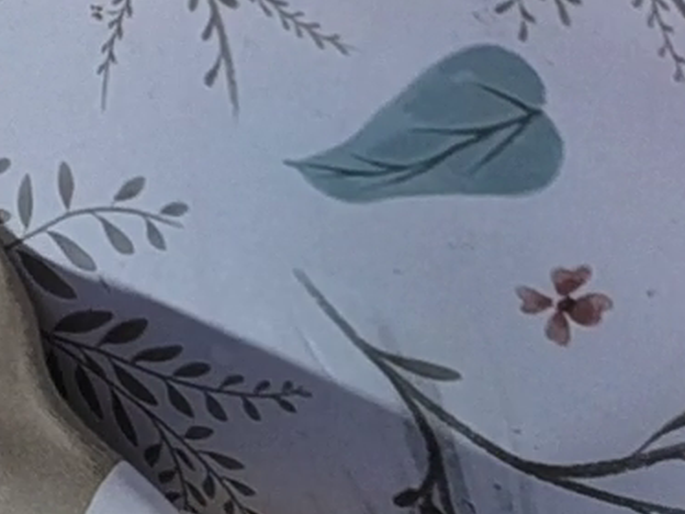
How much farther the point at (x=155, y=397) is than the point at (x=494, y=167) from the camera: 0.02 metres.
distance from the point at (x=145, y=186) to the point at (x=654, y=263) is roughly 0.07 metres
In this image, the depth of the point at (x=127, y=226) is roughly 0.09 metres.
